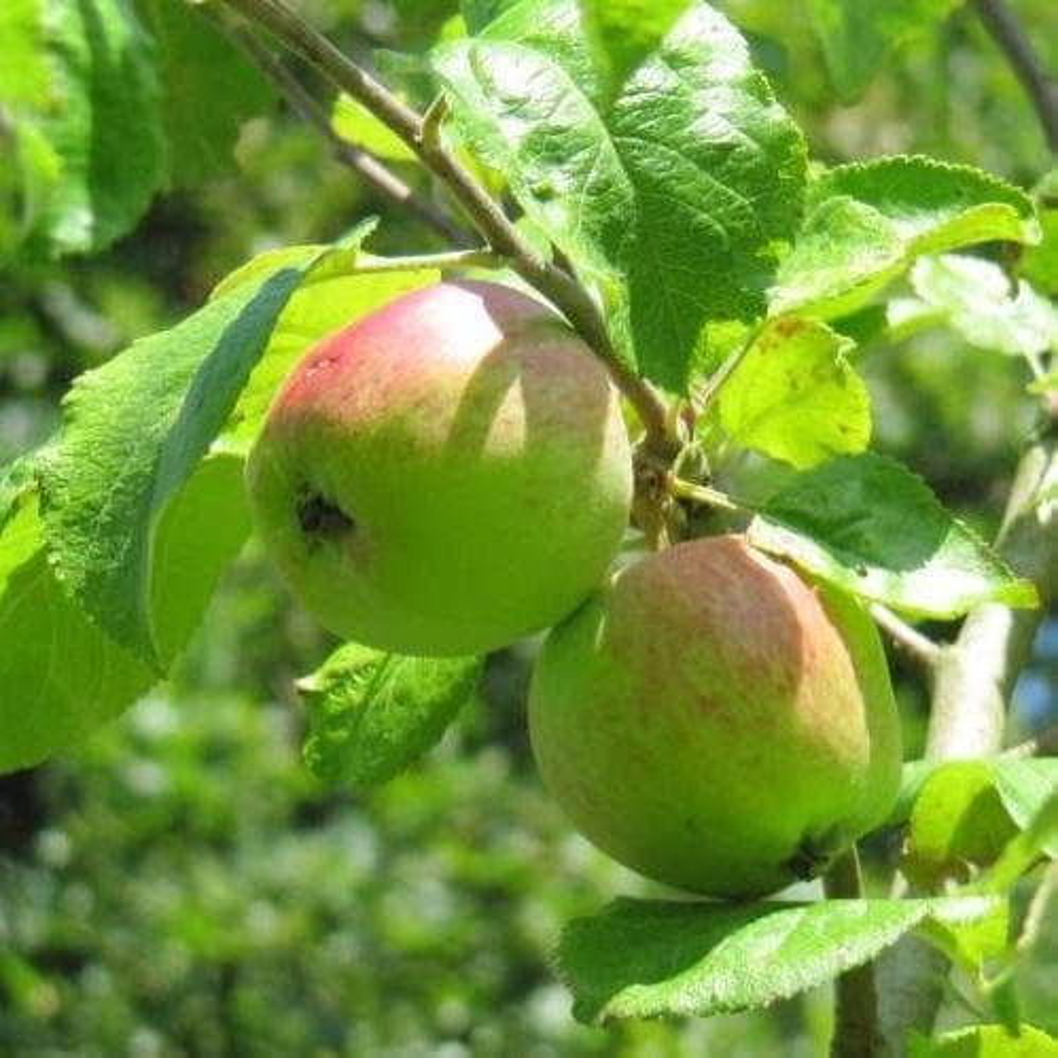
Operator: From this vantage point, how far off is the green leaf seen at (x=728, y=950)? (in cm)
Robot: 63.9 cm.
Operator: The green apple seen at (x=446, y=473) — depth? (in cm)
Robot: 63.2 cm.
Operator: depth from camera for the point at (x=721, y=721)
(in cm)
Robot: 65.2 cm.
